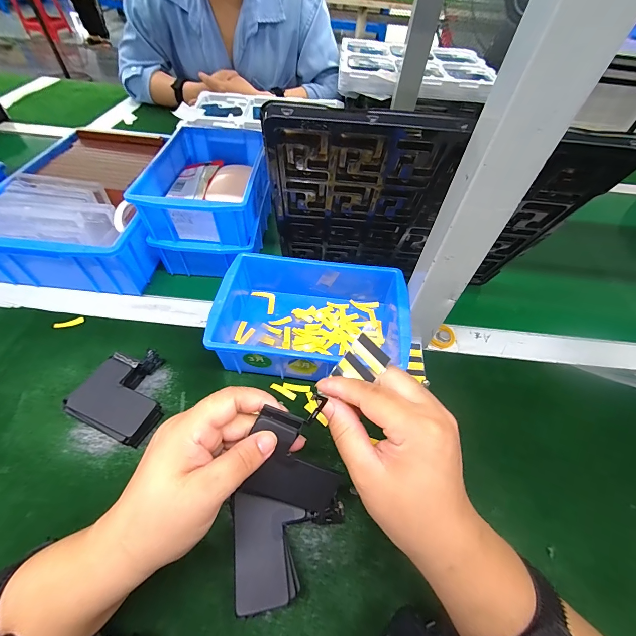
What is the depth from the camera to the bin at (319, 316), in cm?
35.5
